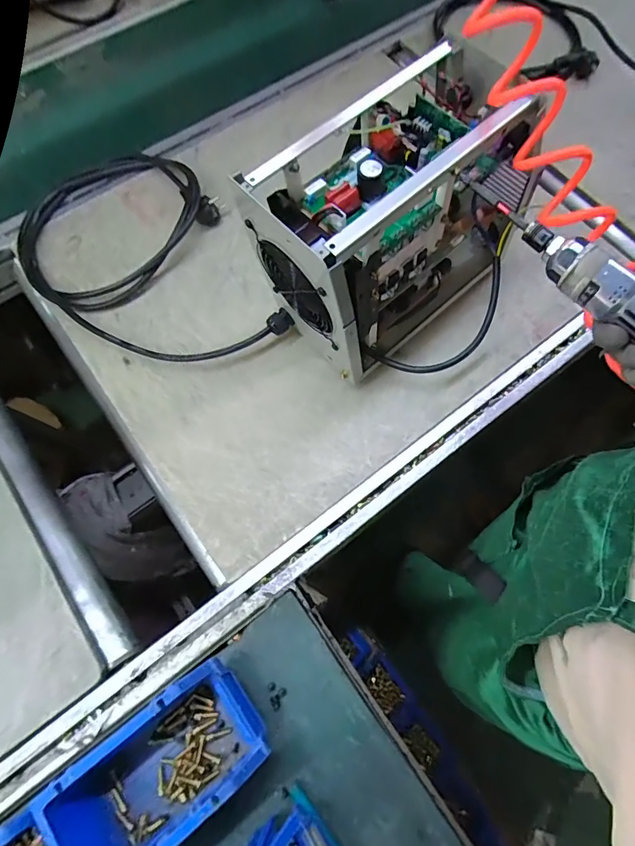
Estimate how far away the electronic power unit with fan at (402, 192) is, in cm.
49.6
